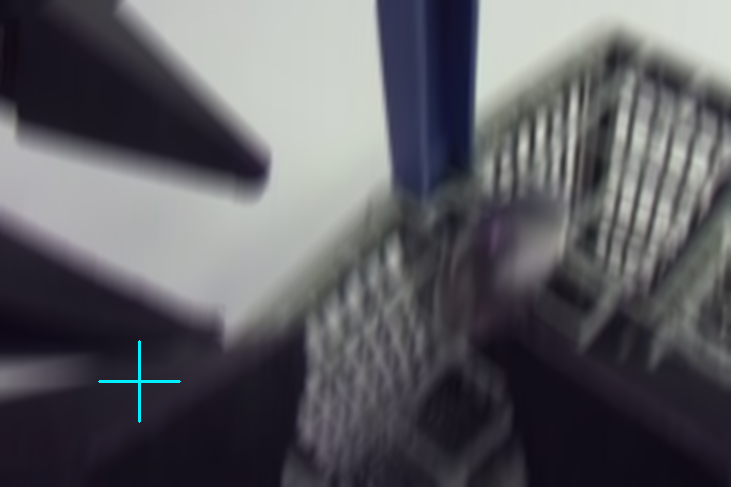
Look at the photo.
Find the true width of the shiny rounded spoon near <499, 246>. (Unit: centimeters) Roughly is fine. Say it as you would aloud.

two centimetres

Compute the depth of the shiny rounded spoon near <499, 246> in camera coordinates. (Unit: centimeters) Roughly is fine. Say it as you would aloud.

fourteen centimetres

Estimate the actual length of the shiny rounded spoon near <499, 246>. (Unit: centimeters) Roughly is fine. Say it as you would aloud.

four centimetres

